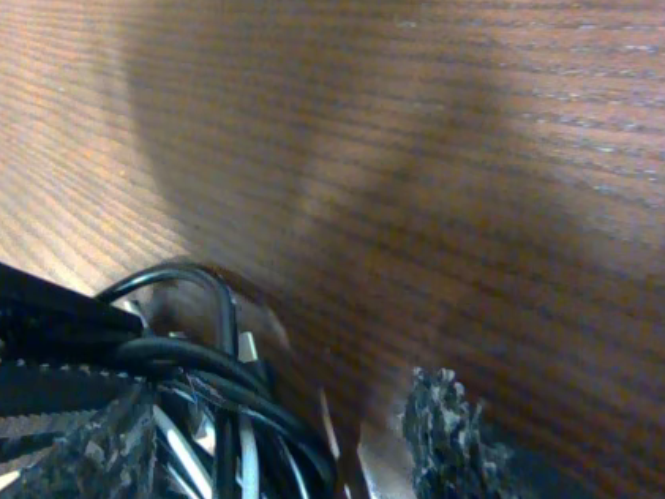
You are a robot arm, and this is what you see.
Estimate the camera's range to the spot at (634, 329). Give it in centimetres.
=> 8.3 centimetres, roughly.
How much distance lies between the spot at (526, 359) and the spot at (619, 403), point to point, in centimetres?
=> Looks like 1.4 centimetres.
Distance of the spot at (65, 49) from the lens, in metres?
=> About 0.188 metres.
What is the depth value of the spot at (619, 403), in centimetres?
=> The spot at (619, 403) sits about 8.3 centimetres away.
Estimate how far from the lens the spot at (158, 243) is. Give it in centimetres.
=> 14.8 centimetres.
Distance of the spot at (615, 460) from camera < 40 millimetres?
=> No.
